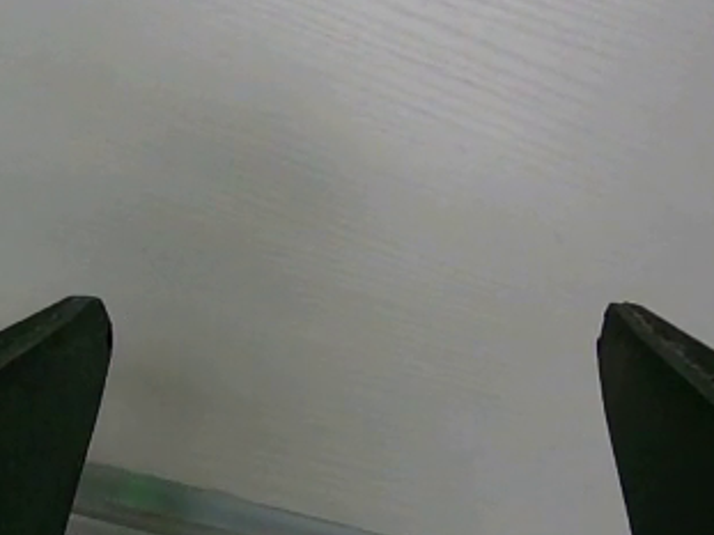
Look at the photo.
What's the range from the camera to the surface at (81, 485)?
0.345 metres.

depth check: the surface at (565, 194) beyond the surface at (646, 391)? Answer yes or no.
Yes.

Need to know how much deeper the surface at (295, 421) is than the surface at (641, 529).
0.218 metres.

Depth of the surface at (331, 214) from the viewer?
0.330 metres.

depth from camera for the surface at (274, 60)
0.317 metres.

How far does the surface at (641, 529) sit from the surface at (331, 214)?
0.217 metres.

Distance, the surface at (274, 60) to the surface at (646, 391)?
0.224 metres.

